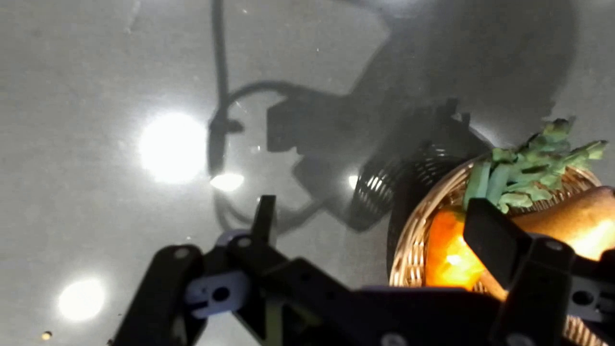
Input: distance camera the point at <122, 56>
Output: About 21.7 centimetres.
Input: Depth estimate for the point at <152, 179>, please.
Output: 23.9 centimetres.
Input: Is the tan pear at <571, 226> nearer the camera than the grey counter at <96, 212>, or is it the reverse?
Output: The tan pear is in front.
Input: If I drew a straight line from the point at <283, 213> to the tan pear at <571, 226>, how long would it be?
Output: 17.7 centimetres
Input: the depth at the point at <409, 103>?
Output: It's roughly 24.7 centimetres from the lens.
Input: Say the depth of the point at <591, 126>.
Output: Depth: 26.9 centimetres.
